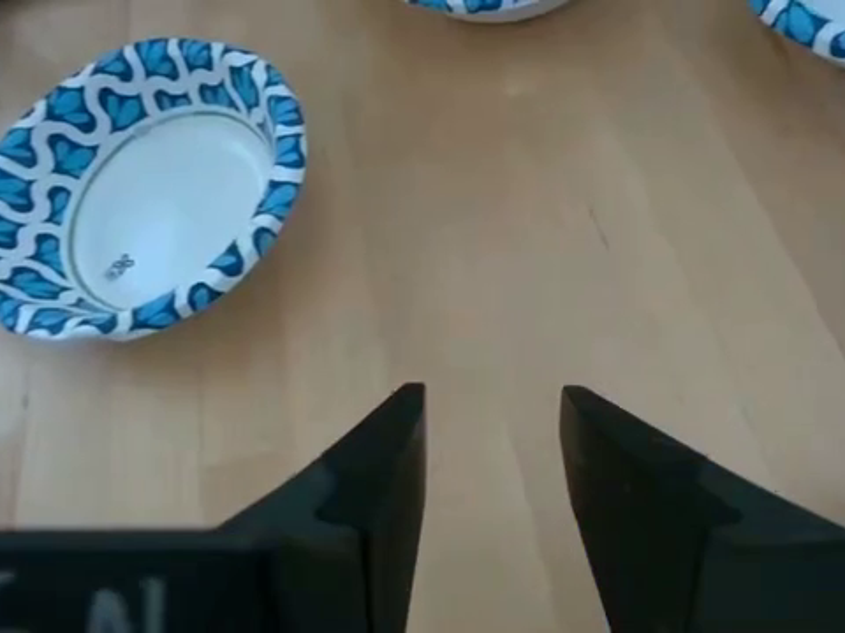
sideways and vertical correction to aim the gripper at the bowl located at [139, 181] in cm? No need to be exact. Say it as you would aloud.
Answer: Left: nineteen centimetres / up: one centimetre.
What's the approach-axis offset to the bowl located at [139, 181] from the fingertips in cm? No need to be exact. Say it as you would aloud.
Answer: Twenty-five centimetres.
